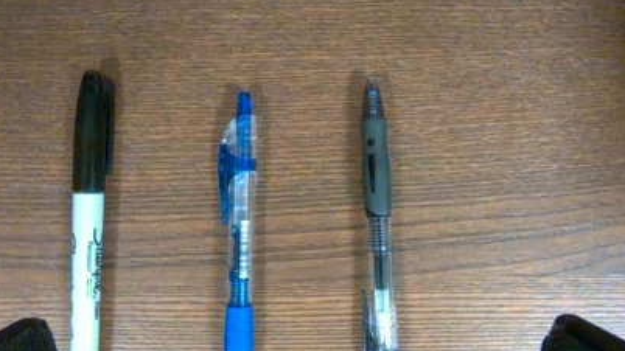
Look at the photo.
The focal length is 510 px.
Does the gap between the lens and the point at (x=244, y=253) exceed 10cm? yes
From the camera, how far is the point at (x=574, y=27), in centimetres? 21.8cm
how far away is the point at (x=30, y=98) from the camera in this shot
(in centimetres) 21.5cm
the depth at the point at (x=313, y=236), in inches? 8.5in
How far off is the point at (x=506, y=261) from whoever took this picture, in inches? 8.6in
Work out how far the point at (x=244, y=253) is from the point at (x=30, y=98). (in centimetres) 11.5cm
